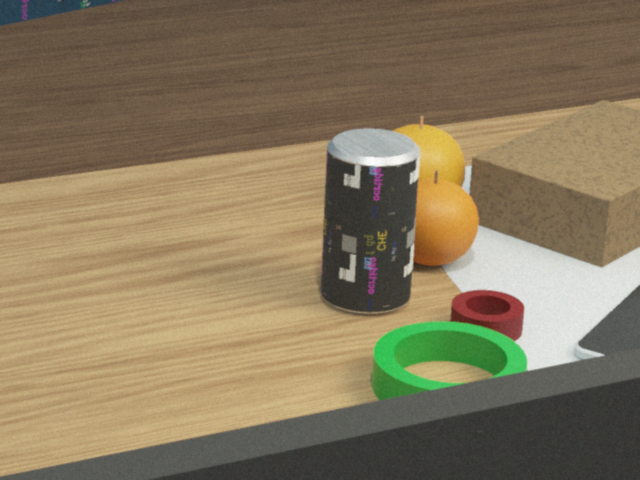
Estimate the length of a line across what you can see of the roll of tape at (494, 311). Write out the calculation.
Actual span ≈ 5.2 cm
Edge pixels: (453, 299), (523, 321)
Span in pixels = sqrt((523 - 453)^2 + (321 - 299)^2) = 73 px
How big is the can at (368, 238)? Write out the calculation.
Actual span ≈ 13.3 cm
Edge pixels: (365, 315), (374, 129)
Span in pixels = sqrt((374 - 365)^2 + (315 - 129)^2) = 186 px
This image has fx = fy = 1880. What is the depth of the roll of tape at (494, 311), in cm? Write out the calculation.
Distance from the camera = focal length * actual span / span in pixels = 1880 * 5.2 / 73 = 133.9 cm
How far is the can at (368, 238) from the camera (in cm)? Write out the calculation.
Distance from the camera = focal length * actual span / span in pixels = 1880 * 13.3 / 186 = 134.4 cm
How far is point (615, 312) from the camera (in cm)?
135.5
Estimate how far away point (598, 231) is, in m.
1.437
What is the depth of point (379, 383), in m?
1.235
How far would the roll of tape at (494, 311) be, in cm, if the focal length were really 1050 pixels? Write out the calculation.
Distance from the camera = focal length * actual span / span in pixels = 1050 * 5.2 / 73 = 74.8 cm
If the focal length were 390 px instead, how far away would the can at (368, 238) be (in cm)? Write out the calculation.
Distance from the camera = focal length * actual span / span in pixels = 390 * 13.3 / 186 = 27.9 cm
